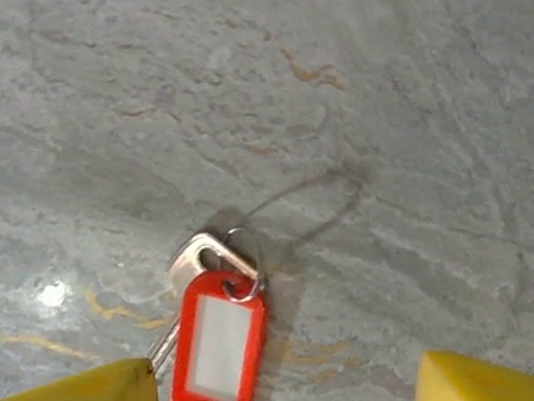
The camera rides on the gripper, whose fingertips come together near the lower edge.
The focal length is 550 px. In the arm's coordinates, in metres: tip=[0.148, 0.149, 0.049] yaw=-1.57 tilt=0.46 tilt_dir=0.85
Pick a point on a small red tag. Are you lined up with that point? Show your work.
Small red tag: at (217, 350)
Where the gripper would land: (343, 303)
Gap right in the image: about -0.032 m
Gap up in the image: about -0.015 m
Image right, in the arm's axes = (cos(yaw), sin(yaw)) = (cos(-1.57), sin(-1.57)) = (0.001, -1.000)
Image up, in the arm's axes = (-sin(yaw), cos(yaw)) = (1.000, 0.001)
Move = gap right * image right + gap up * image up = -0.032 * (0.001, -1.000) + (-0.015) * (1.000, 0.001) = (-0.015, 0.032) m
Goal = tip + move = (0.148, 0.149) + (-0.015, 0.032) = (0.133, 0.181) m
Length of the move = sqrt((-0.015)^2 + 0.032^2) = 0.035 m
Lined up (within 0.02 m)? 0.035 >= 0.02, so no
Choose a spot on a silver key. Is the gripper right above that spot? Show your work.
Silver key: at (197, 259)
Where the gripper would land: (343, 303)
Gap right in the image: about -0.037 m
Gap up in the image: about 0.008 m
Image right, in the arm's axes = (cos(yaw), sin(yaw)) = (cos(-1.57), sin(-1.57)) = (0.001, -1.000)
Image up, in the arm's axes = (-sin(yaw), cos(yaw)) = (1.000, 0.001)
Move = gap right * image right + gap up * image up = -0.037 * (0.001, -1.000) + 0.008 * (1.000, 0.001) = (0.008, 0.037) m
Goal = tip + move = (0.148, 0.149) + (0.008, 0.037) = (0.156, 0.186) m
Length of the move = sqrt(0.008^2 + 0.037^2) = 0.038 m
Lined up (within 0.02 m)? 0.038 >= 0.02, so no
